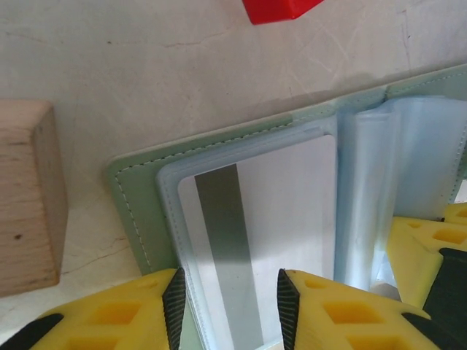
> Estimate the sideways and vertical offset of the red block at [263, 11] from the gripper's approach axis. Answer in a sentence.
It's 8 millimetres right and 78 millimetres up in the gripper's frame.
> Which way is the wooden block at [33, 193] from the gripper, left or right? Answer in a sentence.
I'm going with left.
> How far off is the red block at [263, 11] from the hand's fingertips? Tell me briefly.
Roughly 80 millimetres.
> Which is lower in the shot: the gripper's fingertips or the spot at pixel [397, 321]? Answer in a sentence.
In the shot, the spot at pixel [397, 321] appears lower than the gripper's fingertips.
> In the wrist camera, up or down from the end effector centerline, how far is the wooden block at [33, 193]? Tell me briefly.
50 millimetres up in the wrist view.
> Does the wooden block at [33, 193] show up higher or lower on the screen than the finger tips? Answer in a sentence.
In the image, the wooden block at [33, 193] appears higher than the finger tips.
